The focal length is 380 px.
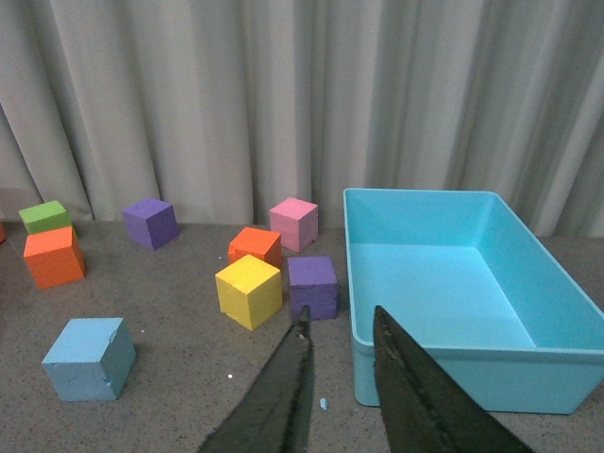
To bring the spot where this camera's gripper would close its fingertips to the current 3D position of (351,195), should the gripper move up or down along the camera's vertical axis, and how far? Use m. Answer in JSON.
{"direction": "up", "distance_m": 0.080}

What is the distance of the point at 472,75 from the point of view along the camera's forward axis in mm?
570

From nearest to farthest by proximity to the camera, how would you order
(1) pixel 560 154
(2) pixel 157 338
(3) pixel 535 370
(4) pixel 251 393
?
(4) pixel 251 393
(3) pixel 535 370
(2) pixel 157 338
(1) pixel 560 154

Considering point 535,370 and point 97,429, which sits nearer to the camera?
point 535,370

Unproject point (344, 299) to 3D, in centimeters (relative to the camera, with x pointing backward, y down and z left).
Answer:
(-52.2, 9.5, -5.9)

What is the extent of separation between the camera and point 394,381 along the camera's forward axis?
0.08 metres

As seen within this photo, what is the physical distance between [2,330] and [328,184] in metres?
0.54

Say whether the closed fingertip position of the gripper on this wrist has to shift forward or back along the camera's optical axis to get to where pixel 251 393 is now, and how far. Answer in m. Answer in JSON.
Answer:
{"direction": "back", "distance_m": 0.032}

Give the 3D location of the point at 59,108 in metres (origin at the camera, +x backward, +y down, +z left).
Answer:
(-0.631, -0.209, 0.411)

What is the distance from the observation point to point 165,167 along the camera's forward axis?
68.0 cm

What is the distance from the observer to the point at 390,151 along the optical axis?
0.69 metres

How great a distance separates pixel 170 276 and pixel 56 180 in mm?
309

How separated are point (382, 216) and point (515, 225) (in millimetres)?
194

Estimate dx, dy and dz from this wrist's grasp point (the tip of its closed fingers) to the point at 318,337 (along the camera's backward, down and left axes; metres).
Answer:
(-0.360, 0.108, -0.012)

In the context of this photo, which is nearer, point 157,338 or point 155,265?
point 157,338

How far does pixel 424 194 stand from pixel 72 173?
0.62 m

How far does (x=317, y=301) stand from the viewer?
469 mm

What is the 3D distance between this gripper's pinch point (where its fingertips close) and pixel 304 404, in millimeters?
28

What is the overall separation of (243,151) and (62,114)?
0.32 meters

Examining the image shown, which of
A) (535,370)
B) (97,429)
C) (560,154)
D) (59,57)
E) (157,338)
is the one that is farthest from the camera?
(560,154)

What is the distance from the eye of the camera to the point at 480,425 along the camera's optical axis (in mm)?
62

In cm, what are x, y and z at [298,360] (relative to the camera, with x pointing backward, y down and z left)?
(-7.7, 2.7, 0.1)

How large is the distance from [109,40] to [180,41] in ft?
0.33

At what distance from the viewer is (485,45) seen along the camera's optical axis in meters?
0.57

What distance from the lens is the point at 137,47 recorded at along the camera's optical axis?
578mm

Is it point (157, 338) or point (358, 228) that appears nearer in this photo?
point (157, 338)

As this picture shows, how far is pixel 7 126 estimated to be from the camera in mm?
632
